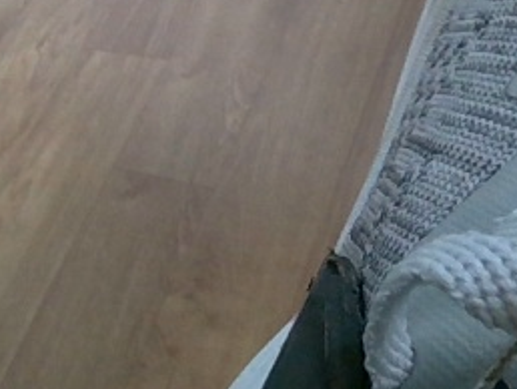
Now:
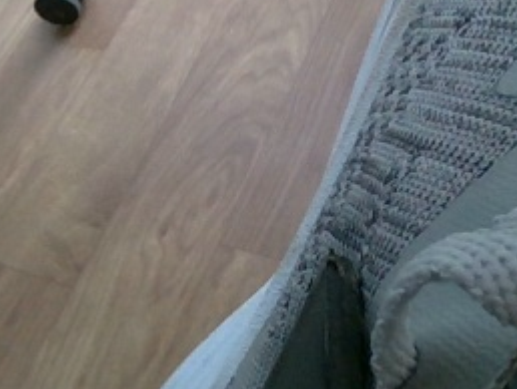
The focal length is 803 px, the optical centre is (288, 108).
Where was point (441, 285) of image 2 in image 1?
on the gripper
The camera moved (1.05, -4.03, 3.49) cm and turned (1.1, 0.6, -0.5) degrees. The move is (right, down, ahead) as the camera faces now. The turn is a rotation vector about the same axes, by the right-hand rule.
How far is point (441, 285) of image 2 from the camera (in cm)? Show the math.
In image 1: it moves with the camera, so can't triangulate
Estimated depth ≈ 7.8 cm
